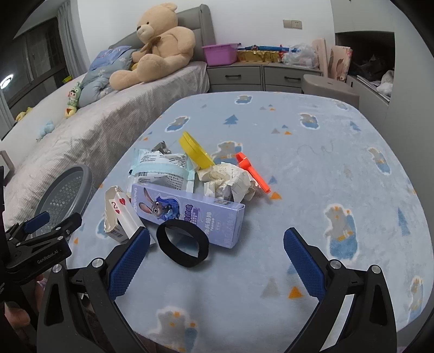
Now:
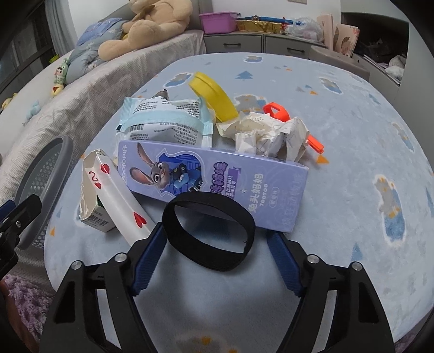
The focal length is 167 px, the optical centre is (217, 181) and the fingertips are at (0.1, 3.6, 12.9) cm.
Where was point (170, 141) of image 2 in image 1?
[165, 185]
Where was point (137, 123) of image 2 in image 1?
[142, 171]
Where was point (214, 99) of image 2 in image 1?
[194, 155]
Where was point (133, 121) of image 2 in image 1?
[140, 169]
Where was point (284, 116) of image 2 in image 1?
[245, 164]
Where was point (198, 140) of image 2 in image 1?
[184, 184]
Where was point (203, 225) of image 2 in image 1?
[183, 240]
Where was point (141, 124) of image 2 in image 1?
[146, 172]
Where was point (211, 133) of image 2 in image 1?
[193, 179]
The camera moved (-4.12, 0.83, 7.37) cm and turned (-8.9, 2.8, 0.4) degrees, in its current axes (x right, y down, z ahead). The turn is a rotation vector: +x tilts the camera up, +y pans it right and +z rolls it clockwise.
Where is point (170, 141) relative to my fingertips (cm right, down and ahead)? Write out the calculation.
Match in image 1: (165, 185)
Lens distortion: too large to triangulate
Estimated depth: about 15.2 cm
Right of the camera: about -4.5 cm
Down from the camera: about -3.9 cm
From the fingertips = (right, down, depth) - fingertips = (-4.5, -3.9, 15.2) - (0.1, 3.6, 12.9) = (-4.6, -7.5, 2.3) cm
Between the fingers? no
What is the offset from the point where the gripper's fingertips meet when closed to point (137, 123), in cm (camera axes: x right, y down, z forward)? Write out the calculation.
Match in image 1: (142, 171)
Lens distortion: too large to triangulate
Estimated depth: about 14.8 cm
Right of the camera: about -8.1 cm
Down from the camera: about -5.9 cm
From the fingertips = (right, down, depth) - fingertips = (-8.1, -5.9, 14.8) - (0.1, 3.6, 12.9) = (-8.2, -9.5, 1.9) cm
Between the fingers? no
